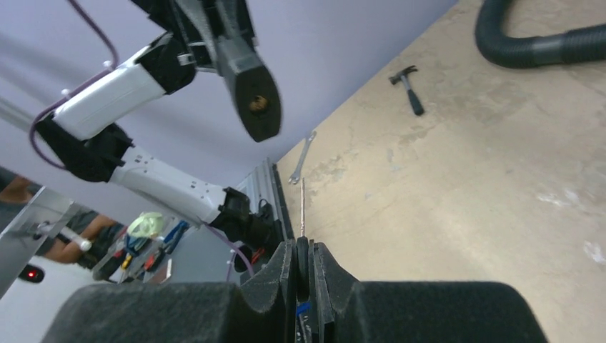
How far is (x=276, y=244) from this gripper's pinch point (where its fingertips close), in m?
0.558

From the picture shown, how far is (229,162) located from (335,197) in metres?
0.414

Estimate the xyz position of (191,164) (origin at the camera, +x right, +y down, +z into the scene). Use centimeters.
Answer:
(-34.2, -3.1, 91.0)

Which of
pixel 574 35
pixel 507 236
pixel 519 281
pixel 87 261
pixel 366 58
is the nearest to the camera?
pixel 519 281

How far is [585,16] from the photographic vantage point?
19.28 inches

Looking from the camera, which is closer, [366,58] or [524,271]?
[524,271]

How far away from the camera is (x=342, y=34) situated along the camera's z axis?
2.526ft

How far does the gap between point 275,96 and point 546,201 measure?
369mm

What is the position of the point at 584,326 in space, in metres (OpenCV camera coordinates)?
(0.266, 0.146, 0.296)

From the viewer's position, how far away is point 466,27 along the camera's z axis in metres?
0.674

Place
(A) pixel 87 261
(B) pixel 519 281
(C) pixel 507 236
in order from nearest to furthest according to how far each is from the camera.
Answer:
1. (B) pixel 519 281
2. (C) pixel 507 236
3. (A) pixel 87 261

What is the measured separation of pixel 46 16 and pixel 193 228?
2.127ft

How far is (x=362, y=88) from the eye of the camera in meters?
0.827

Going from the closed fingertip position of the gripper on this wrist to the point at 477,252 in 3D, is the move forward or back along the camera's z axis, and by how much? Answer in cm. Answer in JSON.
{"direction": "forward", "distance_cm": 25.2}

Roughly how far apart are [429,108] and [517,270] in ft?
1.138

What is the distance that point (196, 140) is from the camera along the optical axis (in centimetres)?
86.7

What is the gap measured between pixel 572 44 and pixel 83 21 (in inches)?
35.44

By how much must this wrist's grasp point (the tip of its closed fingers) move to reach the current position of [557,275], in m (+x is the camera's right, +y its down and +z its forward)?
(0.271, 0.072, 0.185)

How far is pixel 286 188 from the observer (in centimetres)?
79.5

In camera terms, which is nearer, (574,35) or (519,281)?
(519,281)

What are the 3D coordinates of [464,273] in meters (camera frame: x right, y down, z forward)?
(0.200, 0.126, 0.396)

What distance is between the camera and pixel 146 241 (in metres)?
1.314

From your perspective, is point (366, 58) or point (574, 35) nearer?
point (574, 35)

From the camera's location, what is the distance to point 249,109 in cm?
20.5

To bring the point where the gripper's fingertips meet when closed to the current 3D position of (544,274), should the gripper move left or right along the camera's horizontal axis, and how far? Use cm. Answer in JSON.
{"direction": "right", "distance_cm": 26.4}

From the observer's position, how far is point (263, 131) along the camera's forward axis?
0.728 feet

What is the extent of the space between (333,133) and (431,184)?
34.0 cm
